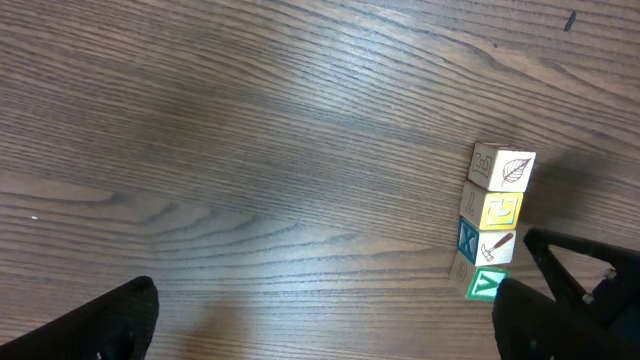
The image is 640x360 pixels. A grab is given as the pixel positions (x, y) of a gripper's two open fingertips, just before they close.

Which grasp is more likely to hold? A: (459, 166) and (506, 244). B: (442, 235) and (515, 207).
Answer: B

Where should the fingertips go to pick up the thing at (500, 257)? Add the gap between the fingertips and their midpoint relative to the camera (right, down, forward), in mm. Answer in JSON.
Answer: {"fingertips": [[439, 185], [528, 195]], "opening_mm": 80, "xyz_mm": [132, 8, 259]}

